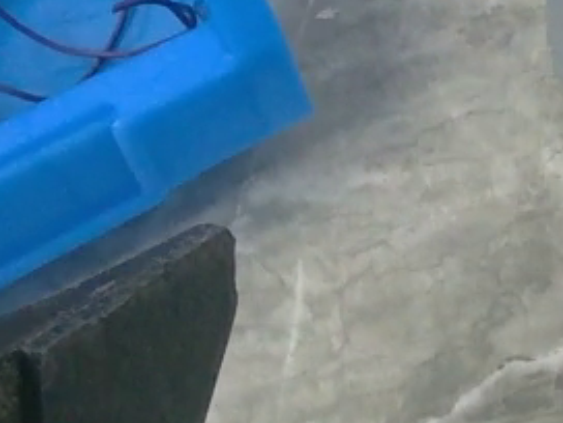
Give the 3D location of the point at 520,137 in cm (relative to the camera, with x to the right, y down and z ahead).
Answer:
(6.5, -2.0, 24.1)

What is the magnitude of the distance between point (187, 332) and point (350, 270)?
10.2 cm

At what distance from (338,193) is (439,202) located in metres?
0.027

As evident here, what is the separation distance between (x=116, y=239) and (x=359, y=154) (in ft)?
0.216

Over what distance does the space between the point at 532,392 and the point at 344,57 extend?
0.112 m

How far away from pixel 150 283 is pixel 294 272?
0.377 feet

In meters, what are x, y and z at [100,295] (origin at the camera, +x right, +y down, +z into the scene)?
(-0.021, 0.010, 0.121)

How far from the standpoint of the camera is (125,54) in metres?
0.274

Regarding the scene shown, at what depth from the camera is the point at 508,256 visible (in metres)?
0.227

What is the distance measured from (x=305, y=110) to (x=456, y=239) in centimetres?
5.1

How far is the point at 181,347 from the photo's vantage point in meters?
0.136

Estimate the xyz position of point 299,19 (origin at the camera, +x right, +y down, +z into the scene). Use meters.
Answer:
(0.006, -0.057, 0.275)

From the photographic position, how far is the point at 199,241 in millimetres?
143

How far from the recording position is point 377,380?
221 mm

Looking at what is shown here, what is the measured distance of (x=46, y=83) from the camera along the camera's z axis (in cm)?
27.8

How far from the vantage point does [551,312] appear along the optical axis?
0.218m

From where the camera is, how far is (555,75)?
0.760ft

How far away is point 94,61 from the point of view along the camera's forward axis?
27.8 centimetres
